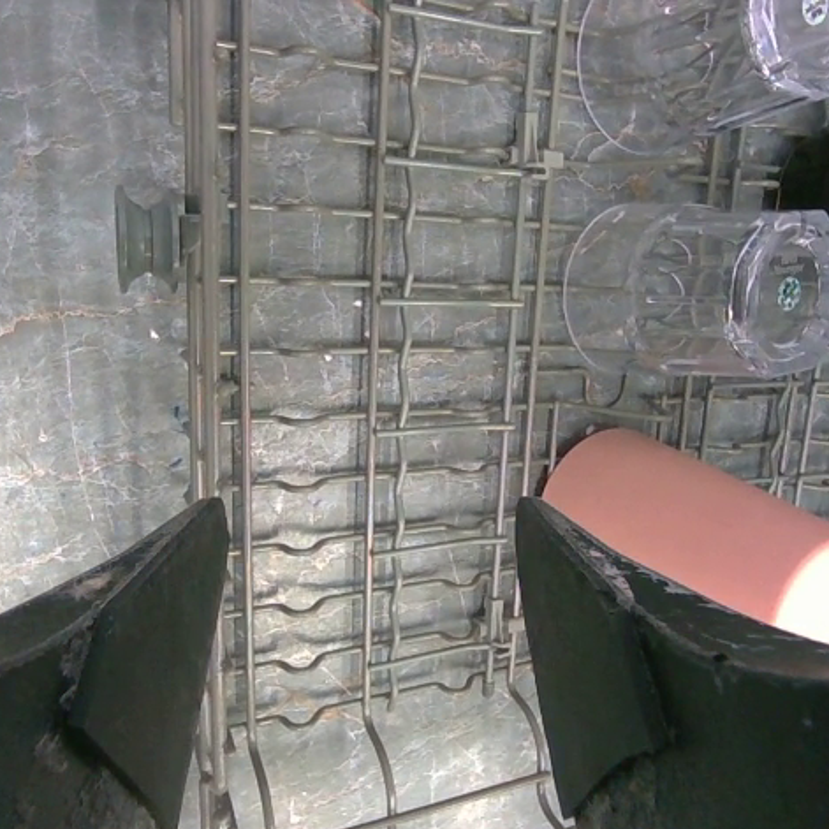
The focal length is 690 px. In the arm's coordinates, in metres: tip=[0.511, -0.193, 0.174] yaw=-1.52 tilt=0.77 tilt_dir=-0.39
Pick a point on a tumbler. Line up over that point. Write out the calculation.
Tumbler: at (703, 537)
Spot straight below the gripper: (233, 402)
Offset right in the picture ≈ 0.165 m
Offset up in the picture ≈ -0.051 m
Picture right, in the arm's axes = (cos(yaw), sin(yaw)) = (cos(-1.52), sin(-1.52)) = (0.051, -0.999)
Picture up, in the arm's axes = (-sin(yaw), cos(yaw)) = (0.999, 0.051)
Move = offset right * picture right + offset up * picture up = 0.165 * (0.051, -0.999) + (-0.051) * (0.999, 0.051) = (-0.043, -0.167) m
Target = tip + move = (0.511, -0.193) + (-0.043, -0.167) = (0.468, -0.360) m
Length of the move = sqrt((-0.043)^2 + (-0.167)^2) = 0.172 m
Lined up before moving (within 0.02 m)? 0.172 >= 0.02, so no
